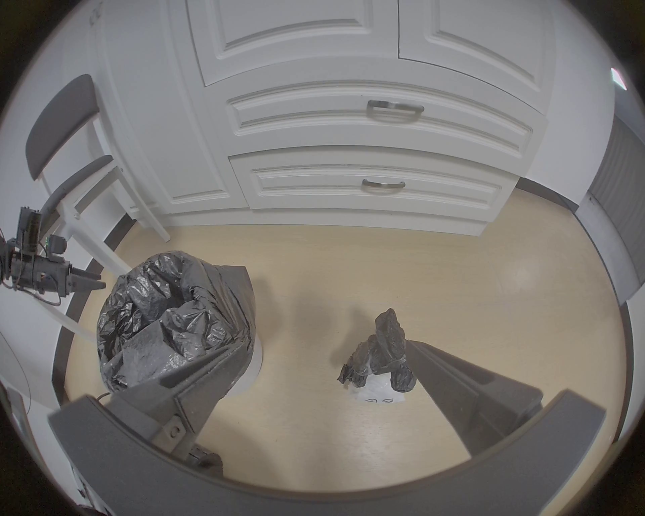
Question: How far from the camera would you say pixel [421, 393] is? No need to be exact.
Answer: 10 inches.

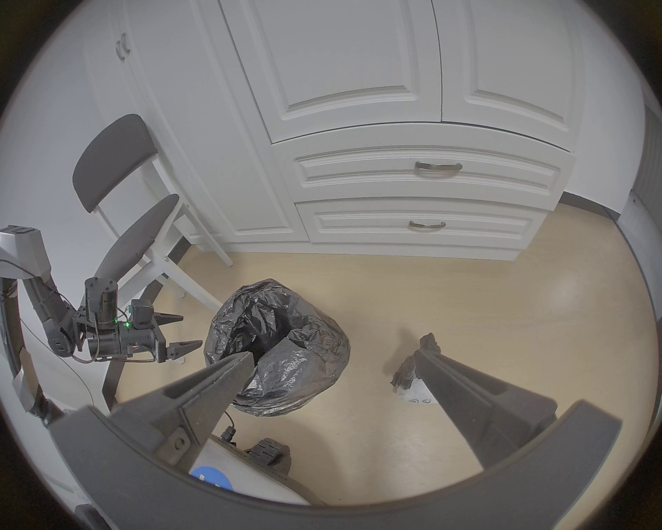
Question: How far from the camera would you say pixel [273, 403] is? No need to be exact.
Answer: 9 inches.

